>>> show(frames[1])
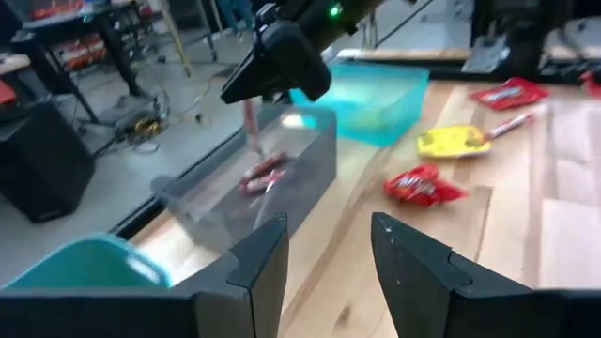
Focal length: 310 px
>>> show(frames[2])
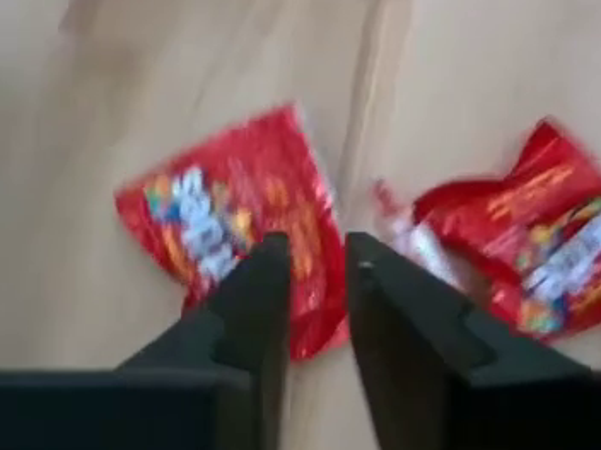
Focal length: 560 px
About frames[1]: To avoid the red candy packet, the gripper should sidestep left.
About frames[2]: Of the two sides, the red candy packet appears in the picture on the right.
